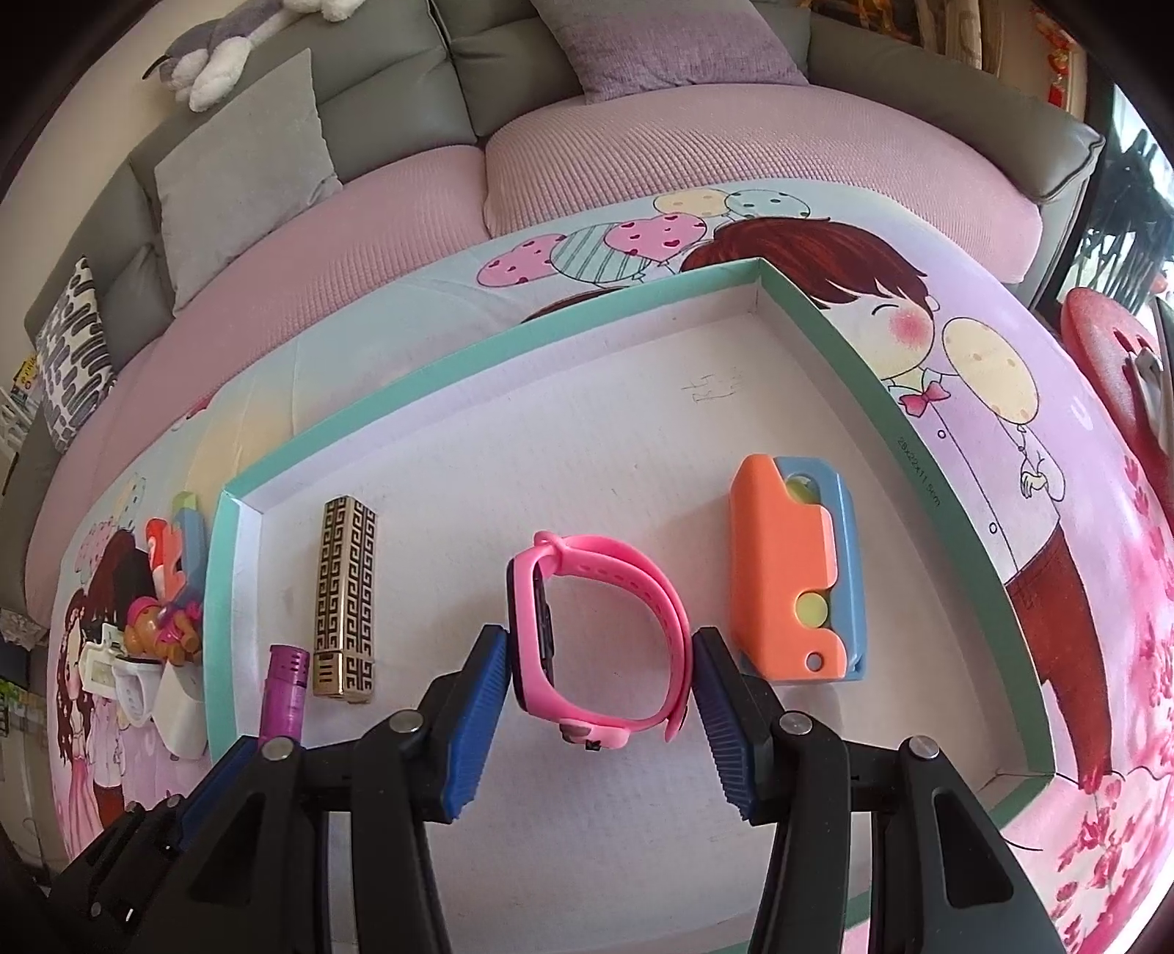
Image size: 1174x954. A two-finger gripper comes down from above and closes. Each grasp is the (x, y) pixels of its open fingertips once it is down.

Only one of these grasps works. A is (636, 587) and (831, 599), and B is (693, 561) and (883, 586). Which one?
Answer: B

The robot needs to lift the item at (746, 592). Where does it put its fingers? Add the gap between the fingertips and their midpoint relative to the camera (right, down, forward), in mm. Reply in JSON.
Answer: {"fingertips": [[695, 575], [879, 575]], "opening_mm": 63, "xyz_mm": [62, 18, 133]}

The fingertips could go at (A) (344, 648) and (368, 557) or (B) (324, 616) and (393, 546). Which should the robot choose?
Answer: B

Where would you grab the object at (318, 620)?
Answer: [[313, 603], [407, 594]]

